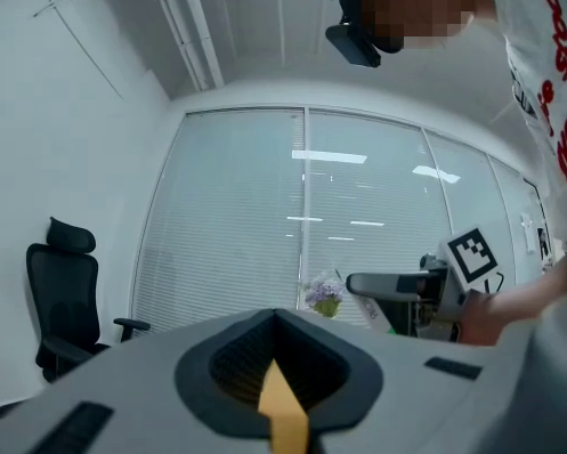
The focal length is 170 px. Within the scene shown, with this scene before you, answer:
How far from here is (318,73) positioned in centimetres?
128.5

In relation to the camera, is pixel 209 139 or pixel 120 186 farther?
pixel 209 139

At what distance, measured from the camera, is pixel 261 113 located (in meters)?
1.170

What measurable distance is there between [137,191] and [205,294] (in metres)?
0.883

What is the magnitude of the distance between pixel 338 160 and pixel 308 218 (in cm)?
44.6

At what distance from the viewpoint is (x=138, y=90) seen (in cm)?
78.2

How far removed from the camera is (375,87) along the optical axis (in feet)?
4.097

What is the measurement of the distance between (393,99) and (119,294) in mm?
2606

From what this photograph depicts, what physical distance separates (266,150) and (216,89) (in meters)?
0.894

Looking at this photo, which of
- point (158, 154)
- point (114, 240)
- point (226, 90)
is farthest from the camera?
point (226, 90)

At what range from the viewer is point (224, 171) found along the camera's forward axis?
1048mm

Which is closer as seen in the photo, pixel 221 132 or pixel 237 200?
pixel 237 200

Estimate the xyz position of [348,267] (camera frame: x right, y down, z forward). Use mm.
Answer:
(351, 217, 894)

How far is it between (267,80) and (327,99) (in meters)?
0.571

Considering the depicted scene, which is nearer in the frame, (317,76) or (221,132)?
(221,132)

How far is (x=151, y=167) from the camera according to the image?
3.427 ft

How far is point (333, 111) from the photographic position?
45.28 inches

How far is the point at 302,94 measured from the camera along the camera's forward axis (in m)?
1.199

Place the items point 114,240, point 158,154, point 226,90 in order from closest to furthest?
point 114,240 < point 158,154 < point 226,90

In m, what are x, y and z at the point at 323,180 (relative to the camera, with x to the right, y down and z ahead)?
(0.243, -0.280, 1.019)

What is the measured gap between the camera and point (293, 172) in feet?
3.412

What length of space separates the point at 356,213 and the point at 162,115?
166.4 centimetres

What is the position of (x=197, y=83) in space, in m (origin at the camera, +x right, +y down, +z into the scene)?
(-0.804, -1.401, 1.273)
